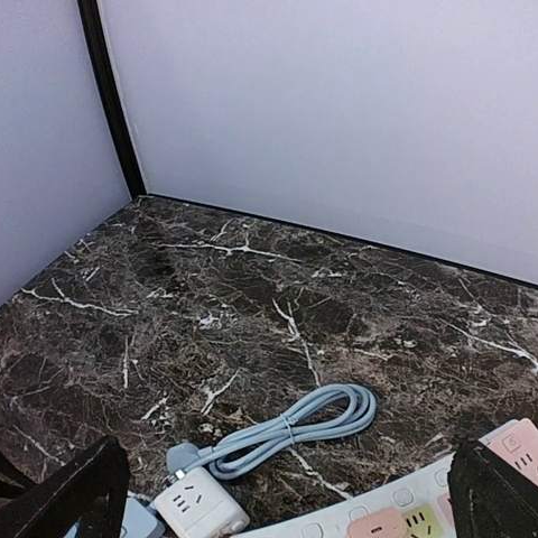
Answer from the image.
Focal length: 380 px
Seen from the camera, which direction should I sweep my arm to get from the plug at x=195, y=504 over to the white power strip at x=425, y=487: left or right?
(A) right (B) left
A
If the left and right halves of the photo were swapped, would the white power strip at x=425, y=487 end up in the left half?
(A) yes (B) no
A
